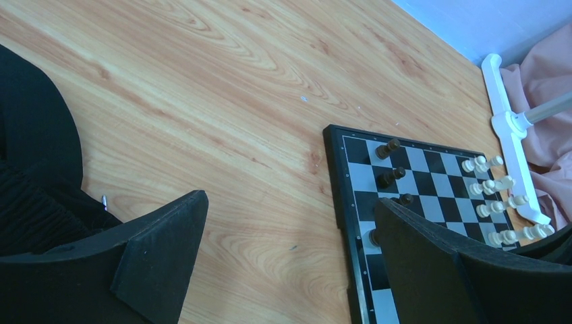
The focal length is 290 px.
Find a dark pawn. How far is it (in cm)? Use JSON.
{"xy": [384, 150], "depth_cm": 32.6}
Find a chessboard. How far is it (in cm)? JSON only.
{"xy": [436, 181], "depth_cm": 36.0}
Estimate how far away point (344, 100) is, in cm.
37.2
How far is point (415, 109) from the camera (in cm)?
43.6
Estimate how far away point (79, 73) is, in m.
0.24
